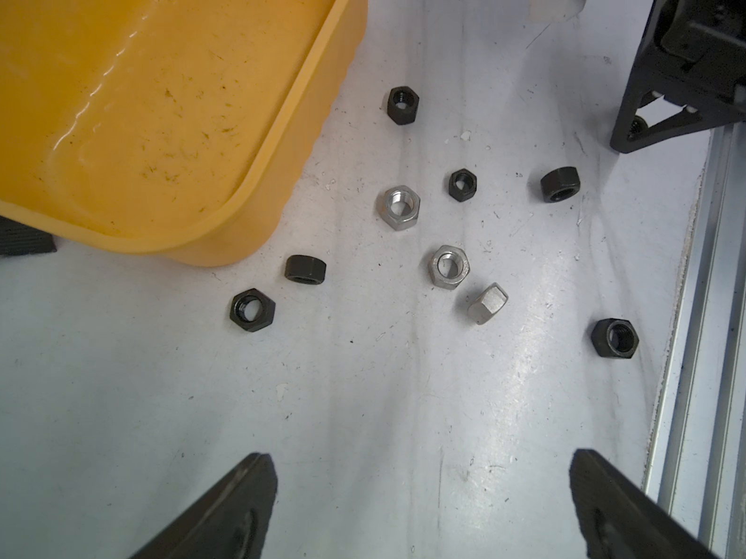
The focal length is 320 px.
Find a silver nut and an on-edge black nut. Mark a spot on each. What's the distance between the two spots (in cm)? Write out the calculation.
Silver nut: at (449, 265), depth ≈ 20.7 cm
On-edge black nut: at (616, 340), depth ≈ 21.1 cm
Offset across the image ≈ 12.0 cm
Depth offset = 21.1 - 20.7 = 0.4 cm
Straight-line distance = √(offset across the image² + depth offset²) = √(12.0² + 0.4²) = 12.0 cm
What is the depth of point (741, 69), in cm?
14.8
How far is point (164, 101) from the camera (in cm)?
20.1
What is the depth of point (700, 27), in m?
0.144
